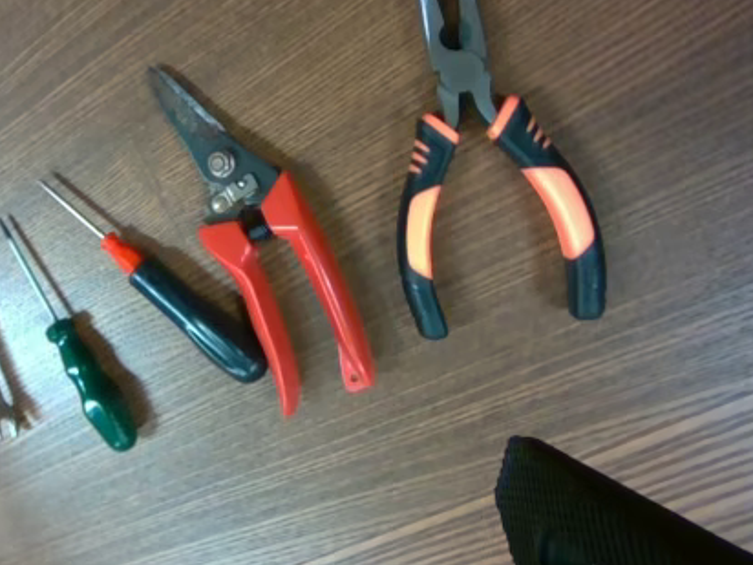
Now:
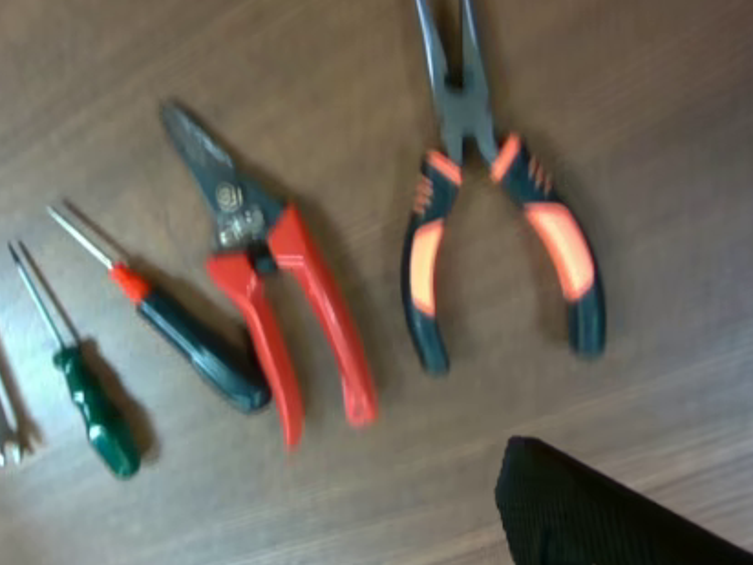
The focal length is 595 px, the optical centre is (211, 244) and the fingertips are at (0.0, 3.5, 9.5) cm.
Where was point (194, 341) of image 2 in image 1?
[188, 311]
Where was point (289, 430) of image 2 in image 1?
[286, 399]
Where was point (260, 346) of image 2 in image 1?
[255, 315]
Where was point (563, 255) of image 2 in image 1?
[562, 217]
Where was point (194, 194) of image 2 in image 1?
[185, 161]
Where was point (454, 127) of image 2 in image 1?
[450, 85]
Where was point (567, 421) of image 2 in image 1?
[565, 381]
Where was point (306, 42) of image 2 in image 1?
[297, 0]
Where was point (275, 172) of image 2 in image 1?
[267, 137]
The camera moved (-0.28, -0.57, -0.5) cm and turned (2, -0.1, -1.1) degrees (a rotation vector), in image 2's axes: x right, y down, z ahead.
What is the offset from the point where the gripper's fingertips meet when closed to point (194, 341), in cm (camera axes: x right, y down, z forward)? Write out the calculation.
Match in image 1: (188, 311)
Lens distortion: small
Without the rotation = (188, 311) rotated by (-2, 0.1, 1.1) degrees = (187, 332)
Disparity in y = 332 − 341 = -9 px, too small to triangulate
Estimated depth ≈ 27.8 cm
Right of the camera = (x − centre x) × depth / focal length = (194 − 211) × 27.8 / 595 = -0.8 cm
Down from the camera = (y − centre y) × depth / focal length = (341 − 244) × 27.8 / 595 = 4.5 cm
Offset = (right, down, depth) − fingertips = (-0.8, 4.5, 27.8) − (0.0, 3.5, 9.5) = (-0.8, 1.0, 18.3) cm
Would the fingertips close on that exact spot? no
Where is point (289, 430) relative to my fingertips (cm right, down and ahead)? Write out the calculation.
Match in image 1: (286, 399)
Lens distortion: small
Without the rotation = (286, 399) rotated by (-2, 0.1, 1.1) degrees = (285, 423)
Disparity in y = 423 − 430 = -7 px, too small to triangulate
Estimated depth ≈ 26.8 cm
Right of the camera = (x − centre x) × depth / focal length = (289 − 211) × 26.8 / 595 = 3.5 cm
Down from the camera = (y − centre y) × depth / focal length = (430 − 244) × 26.8 / 595 = 8.4 cm
Offset = (right, down, depth) − fingertips = (3.5, 8.4, 26.8) − (0.0, 3.5, 9.5) = (3.5, 4.9, 17.3) cm
Would the fingertips close on that exact spot? no
